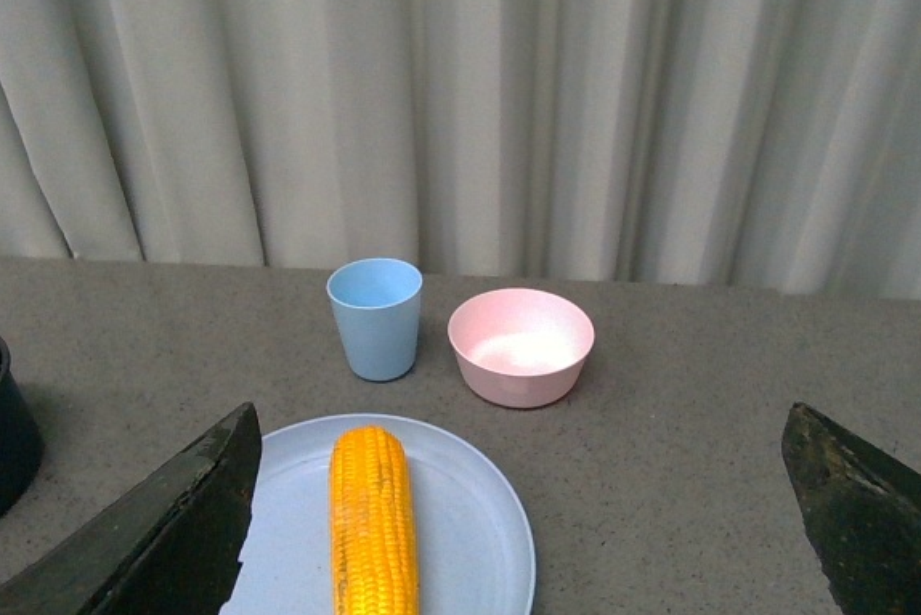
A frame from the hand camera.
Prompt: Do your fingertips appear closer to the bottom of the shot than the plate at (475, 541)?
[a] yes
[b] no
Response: b

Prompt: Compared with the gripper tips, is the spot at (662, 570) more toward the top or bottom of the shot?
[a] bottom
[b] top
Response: a

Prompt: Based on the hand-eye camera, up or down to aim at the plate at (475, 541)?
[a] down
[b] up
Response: a

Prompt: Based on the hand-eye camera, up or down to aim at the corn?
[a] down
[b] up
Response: a

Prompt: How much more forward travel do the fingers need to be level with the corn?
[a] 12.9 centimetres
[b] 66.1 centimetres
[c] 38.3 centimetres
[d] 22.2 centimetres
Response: a

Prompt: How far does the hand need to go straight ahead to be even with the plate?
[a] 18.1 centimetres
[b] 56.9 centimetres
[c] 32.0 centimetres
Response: a

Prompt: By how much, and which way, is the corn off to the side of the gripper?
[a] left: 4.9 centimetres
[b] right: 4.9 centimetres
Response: a

